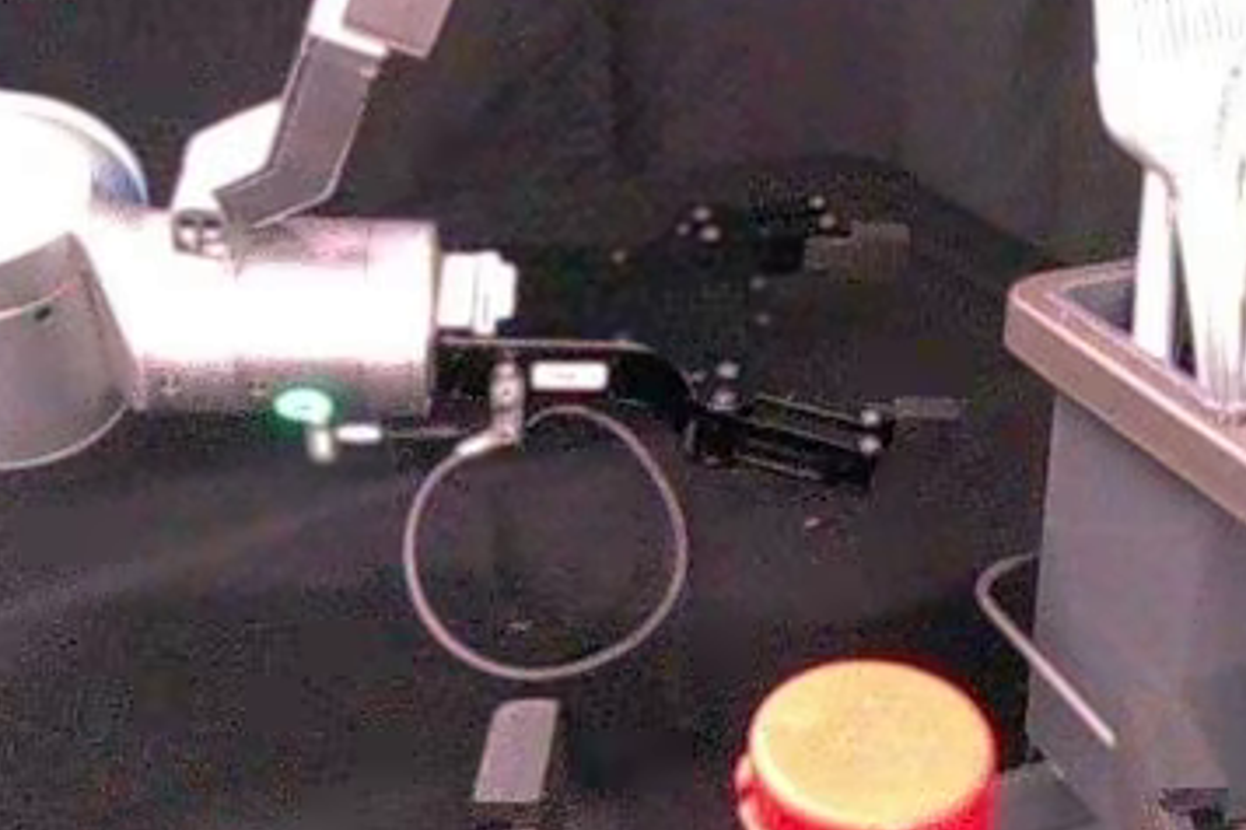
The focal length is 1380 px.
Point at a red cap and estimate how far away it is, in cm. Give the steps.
Location: (869, 768)
Opposite edges: (740, 819), (992, 819)
Span in the image = 992 - 740 = 252 px
Real span ≈ 2.9 cm
Distance from the camera = focal length × real span / span in the image = 1380 × 2.9 / 252 = 15.9 cm
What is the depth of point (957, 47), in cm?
89.7
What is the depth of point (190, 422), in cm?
56.7
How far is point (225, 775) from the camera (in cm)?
39.2
